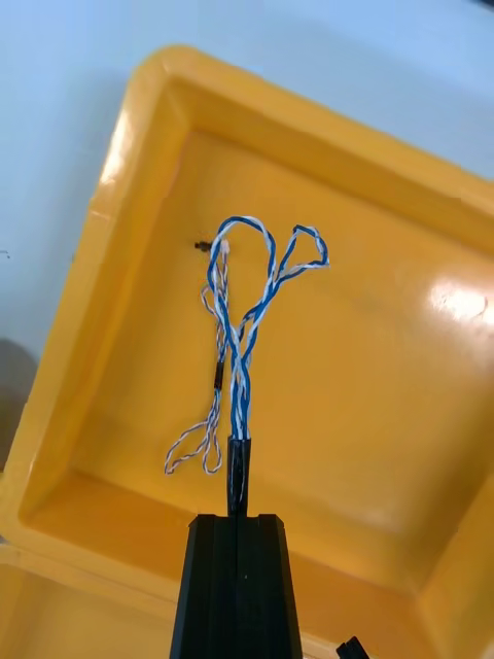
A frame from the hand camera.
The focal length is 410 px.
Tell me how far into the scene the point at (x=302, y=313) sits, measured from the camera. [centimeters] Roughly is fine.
~29cm
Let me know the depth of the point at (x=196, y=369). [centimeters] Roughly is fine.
~30cm
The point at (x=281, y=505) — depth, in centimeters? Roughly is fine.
~31cm
